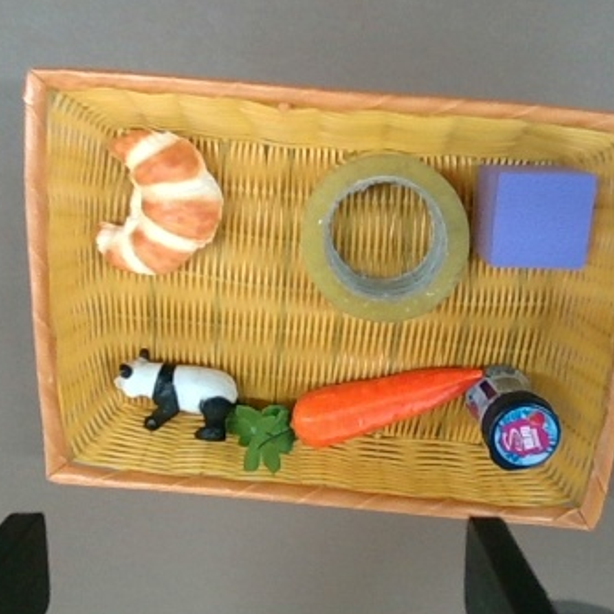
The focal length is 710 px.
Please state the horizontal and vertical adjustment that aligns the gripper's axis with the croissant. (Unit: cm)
Left 7.2 cm, up 8.6 cm.
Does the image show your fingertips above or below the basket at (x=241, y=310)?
Below.
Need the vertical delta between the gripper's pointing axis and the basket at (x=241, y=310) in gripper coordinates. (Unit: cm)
Up 1.5 cm.
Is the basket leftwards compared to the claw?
Yep.
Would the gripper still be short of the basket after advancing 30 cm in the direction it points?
Yep.
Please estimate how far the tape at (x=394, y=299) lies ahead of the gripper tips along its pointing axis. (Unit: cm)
About 31.6 cm.
